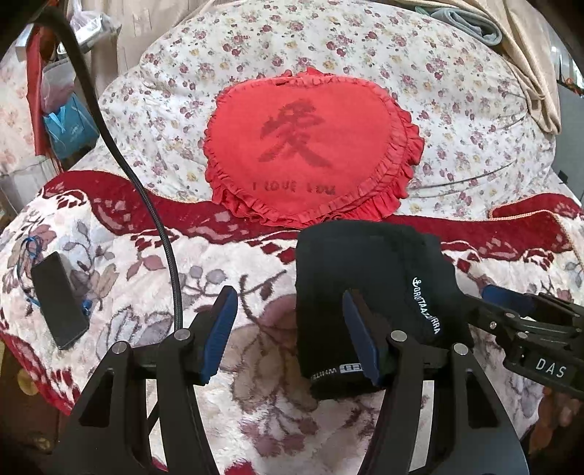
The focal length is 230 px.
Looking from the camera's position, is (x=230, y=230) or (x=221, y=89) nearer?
(x=230, y=230)

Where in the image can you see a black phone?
(58, 299)

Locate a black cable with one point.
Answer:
(157, 219)

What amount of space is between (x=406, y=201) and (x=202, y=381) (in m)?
0.51

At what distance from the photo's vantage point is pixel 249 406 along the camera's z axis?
0.16 metres

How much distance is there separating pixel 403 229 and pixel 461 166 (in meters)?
0.37

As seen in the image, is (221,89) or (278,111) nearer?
(278,111)

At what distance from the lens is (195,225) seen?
1.194ft

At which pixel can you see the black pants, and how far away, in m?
(364, 285), 0.200 m

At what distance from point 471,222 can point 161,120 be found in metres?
0.79

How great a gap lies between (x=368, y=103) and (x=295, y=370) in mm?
417

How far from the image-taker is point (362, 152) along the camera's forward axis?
34.0 centimetres

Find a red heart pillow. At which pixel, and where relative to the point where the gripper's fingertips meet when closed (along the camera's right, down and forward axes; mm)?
(310, 145), offset (35, -185, 208)

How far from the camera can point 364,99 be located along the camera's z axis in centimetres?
33.2

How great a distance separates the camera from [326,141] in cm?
33.7

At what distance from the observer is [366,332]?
8.1cm

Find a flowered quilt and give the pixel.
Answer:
(473,91)

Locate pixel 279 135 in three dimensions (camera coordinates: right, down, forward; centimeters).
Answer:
(-1.6, -17.0, 34.1)

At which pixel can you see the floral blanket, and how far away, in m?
(146, 278), 0.277 m

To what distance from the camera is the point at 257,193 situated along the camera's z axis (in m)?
0.37

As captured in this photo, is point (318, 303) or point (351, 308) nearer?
point (351, 308)

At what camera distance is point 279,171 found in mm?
347

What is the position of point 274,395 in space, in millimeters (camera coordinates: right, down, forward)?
(-13, 142, 169)
